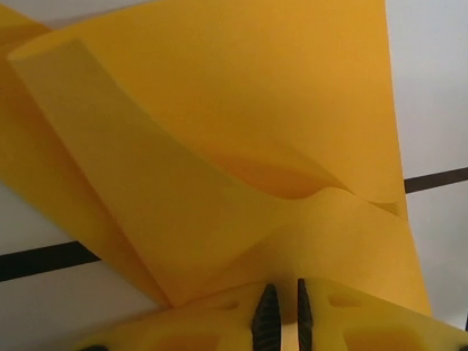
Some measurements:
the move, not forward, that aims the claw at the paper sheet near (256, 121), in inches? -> Left: 0.2 in, up: 1.5 in.
